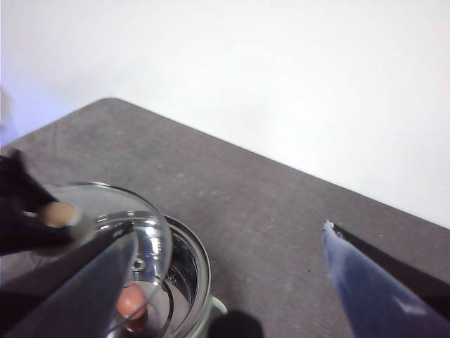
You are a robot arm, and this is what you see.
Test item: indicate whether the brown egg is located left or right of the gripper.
Left.
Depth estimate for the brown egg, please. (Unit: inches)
18 in.
